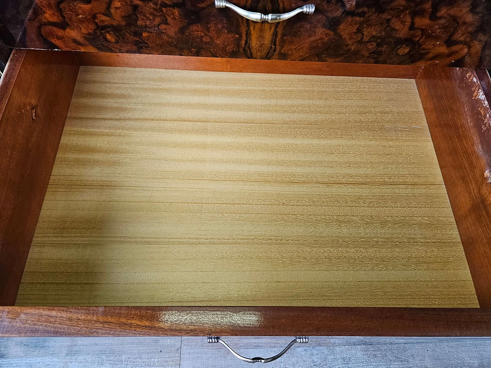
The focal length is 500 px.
* **the brass drawer handle at column 258, row 358 measured length:** 115 mm
